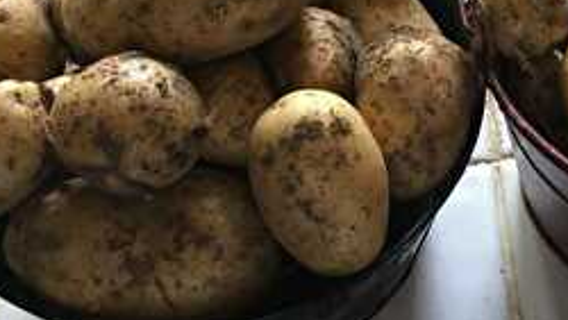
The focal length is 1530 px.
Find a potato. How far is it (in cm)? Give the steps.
Position in the image: (146, 250)
Opposite edges: (3, 246), (282, 257)
Apparent span = sqrt((282 - 3)^2 + (257 - 246)^2) = 279 px
True span: about 10.4 cm
Depth = focal length * true span / apparent span = 1530 * 10.4 / 279 = 57.0 cm
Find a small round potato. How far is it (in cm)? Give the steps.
Position in the image: (321, 182)
Opposite edges: (294, 91), (351, 273)
Apparent span = sqrt((351 - 294)^2 + (273 - 91)^2) = 191 px
True span: about 7.0 cm
Depth = focal length * true span / apparent span = 1530 * 7.0 / 191 = 56.1 cm
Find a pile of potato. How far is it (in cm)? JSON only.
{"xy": [205, 96], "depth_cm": 58.8}
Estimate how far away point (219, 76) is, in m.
0.594
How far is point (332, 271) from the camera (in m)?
0.573
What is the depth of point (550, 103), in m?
0.623
